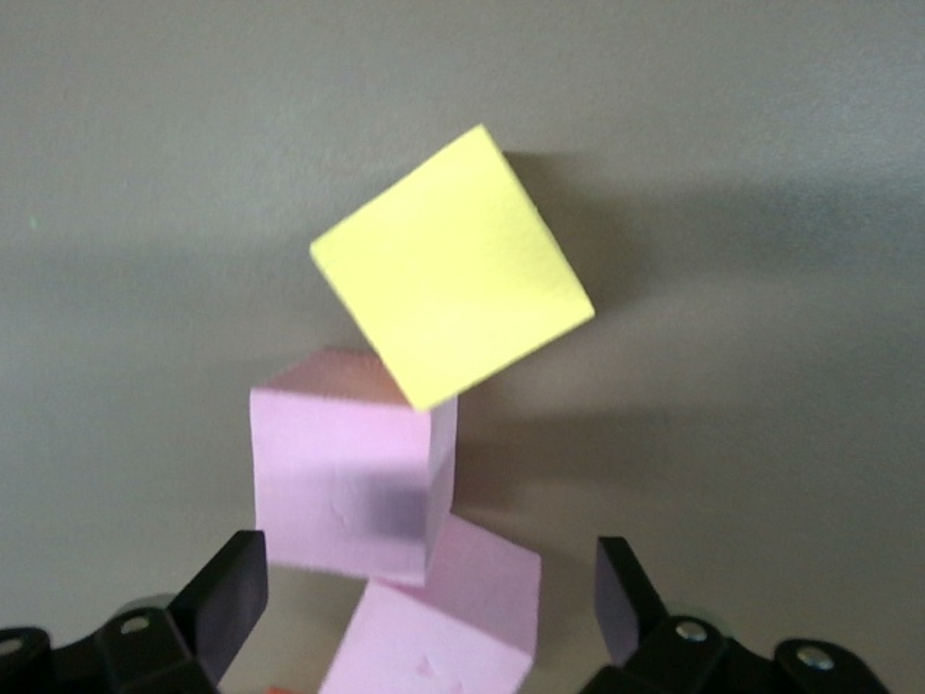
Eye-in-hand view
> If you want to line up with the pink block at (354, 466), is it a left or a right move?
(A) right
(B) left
(B) left
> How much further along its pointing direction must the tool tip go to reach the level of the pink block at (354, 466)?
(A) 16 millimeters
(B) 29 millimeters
(A) 16 millimeters
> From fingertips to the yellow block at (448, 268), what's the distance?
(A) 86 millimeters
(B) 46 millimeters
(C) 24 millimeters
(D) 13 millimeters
(A) 86 millimeters
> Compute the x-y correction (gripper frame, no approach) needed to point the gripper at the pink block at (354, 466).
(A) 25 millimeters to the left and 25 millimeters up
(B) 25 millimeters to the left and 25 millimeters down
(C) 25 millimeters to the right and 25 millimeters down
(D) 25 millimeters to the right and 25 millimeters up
(A) 25 millimeters to the left and 25 millimeters up
